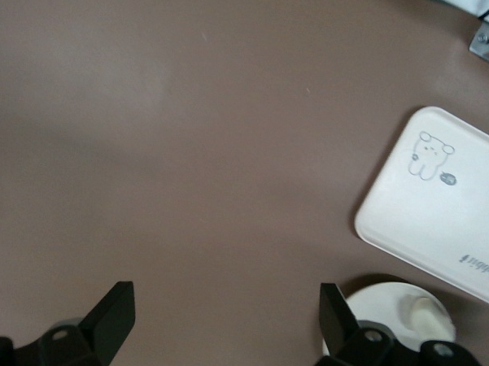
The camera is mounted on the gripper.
How far past the fingertips, in the pointing direction, is the plate at pixel (439, 215)?
(A) 31 centimeters (B) 20 centimeters
Answer: A
Checking alignment with the plate at pixel (439, 215): does the arm go left or right?
(A) left (B) right
Answer: B
